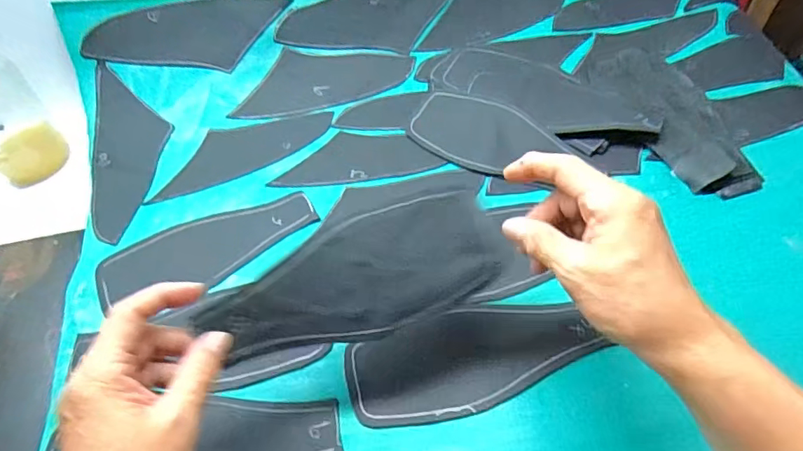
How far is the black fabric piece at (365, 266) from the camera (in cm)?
33.9
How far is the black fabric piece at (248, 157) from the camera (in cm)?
52.4
